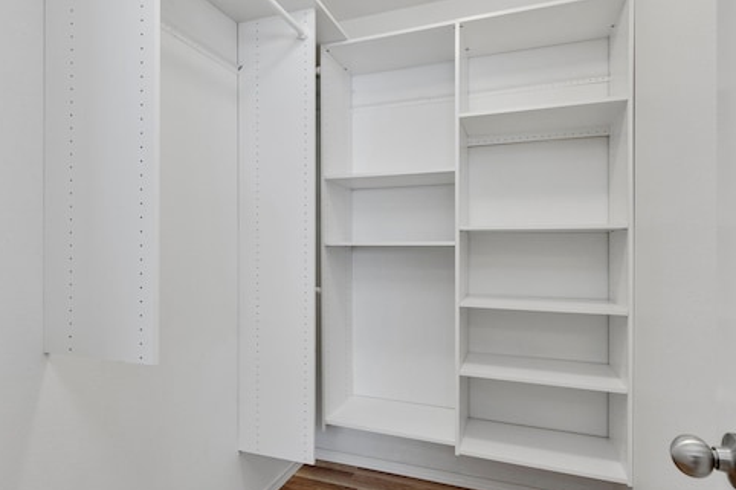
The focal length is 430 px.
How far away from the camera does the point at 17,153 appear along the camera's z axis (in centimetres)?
105

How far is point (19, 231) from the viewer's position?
1055 mm

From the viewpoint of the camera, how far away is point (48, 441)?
1.12 m

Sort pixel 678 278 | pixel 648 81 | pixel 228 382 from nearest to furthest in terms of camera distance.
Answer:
1. pixel 678 278
2. pixel 648 81
3. pixel 228 382

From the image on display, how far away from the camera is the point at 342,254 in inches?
93.1

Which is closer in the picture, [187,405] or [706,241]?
[706,241]

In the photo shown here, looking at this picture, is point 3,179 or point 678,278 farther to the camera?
point 678,278

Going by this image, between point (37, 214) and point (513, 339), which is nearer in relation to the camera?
point (37, 214)

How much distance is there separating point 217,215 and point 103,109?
29.9 inches

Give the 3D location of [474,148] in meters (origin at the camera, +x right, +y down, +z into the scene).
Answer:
(0.55, -0.50, 2.26)

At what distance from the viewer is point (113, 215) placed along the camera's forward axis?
1.05m

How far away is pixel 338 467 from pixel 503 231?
162 cm

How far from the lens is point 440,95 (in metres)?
2.30

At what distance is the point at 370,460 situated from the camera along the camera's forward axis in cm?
243

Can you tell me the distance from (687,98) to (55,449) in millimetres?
1926

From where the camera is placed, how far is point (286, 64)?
1.86 m

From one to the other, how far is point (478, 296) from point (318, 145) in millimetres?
1141

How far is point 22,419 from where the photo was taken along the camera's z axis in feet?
3.48

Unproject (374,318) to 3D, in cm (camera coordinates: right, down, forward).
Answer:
(4, 42, 243)

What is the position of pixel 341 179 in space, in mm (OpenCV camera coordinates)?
(-135, -325, 2149)

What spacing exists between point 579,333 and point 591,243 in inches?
17.1

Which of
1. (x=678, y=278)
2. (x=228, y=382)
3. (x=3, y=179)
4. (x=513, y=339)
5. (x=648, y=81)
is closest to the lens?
(x=3, y=179)

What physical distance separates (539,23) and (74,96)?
1.81 meters
